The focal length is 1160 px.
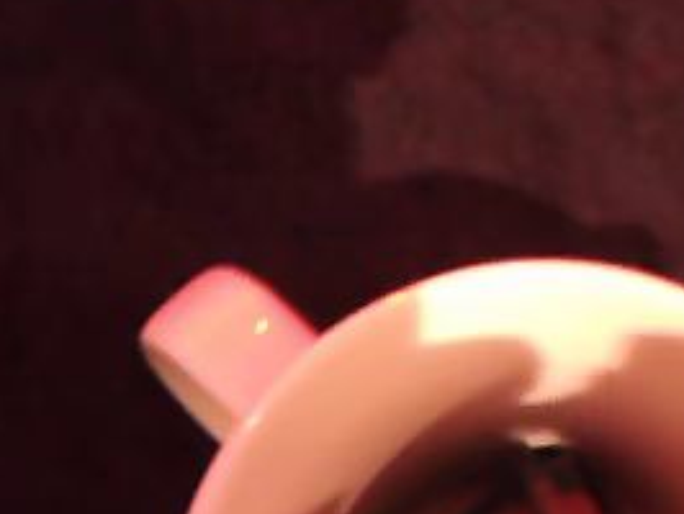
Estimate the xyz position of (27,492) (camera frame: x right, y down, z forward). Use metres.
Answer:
(-0.054, 0.041, 0.212)

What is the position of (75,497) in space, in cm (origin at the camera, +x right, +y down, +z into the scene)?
(-4.6, 4.2, 21.1)

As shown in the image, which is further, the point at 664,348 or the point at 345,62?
the point at 345,62

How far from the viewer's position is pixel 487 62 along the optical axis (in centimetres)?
24.4

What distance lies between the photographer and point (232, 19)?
249 millimetres

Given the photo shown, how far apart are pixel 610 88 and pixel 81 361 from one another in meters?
0.118

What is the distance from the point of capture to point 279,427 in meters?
0.136

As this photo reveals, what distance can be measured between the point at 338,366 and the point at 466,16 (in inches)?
5.12

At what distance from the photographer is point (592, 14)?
24.8 cm

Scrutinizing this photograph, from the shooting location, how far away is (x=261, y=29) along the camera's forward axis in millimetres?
248

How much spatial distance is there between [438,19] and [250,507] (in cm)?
14.2

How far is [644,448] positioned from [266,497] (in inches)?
2.18

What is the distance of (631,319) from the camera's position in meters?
0.142

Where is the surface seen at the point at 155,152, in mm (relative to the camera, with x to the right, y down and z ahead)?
(-36, -20, 239)

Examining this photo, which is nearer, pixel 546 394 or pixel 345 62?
pixel 546 394

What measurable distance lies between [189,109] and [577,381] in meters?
0.116

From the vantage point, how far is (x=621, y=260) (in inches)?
8.84

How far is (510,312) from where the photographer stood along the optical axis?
0.145 meters

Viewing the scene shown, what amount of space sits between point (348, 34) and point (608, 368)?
0.390 feet

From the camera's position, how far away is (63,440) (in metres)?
0.216
